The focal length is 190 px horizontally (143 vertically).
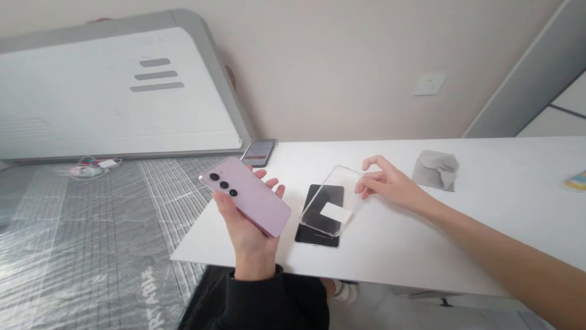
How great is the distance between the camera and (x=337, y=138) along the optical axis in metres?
0.915

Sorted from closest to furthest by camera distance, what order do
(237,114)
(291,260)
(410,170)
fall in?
(291,260) < (410,170) < (237,114)

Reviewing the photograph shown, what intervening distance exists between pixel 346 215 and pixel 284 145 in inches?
14.54

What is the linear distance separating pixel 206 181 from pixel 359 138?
0.803m

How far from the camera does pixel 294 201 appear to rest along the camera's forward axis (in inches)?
14.51

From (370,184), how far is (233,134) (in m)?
0.682

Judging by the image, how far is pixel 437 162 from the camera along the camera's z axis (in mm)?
412

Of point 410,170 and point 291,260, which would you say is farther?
point 410,170

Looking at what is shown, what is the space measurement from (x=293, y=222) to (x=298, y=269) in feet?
0.303

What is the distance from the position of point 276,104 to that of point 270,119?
0.315 feet

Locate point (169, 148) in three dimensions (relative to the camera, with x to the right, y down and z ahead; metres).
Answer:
(-0.568, -0.100, 0.895)

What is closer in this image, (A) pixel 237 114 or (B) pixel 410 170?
(B) pixel 410 170

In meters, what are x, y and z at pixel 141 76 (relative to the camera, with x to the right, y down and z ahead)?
(-0.506, -0.387, 0.679)

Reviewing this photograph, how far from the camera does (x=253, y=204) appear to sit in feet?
0.767

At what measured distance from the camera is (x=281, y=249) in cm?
29.3

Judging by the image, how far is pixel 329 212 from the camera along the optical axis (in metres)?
0.305

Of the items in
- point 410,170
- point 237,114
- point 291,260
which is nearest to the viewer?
point 291,260

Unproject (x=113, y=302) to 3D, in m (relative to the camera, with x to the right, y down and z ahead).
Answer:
(-0.411, 0.418, 0.414)

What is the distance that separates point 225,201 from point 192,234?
227 millimetres

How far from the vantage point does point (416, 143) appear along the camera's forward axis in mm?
494

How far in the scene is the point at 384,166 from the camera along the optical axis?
0.302 m

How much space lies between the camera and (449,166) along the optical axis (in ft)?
1.278
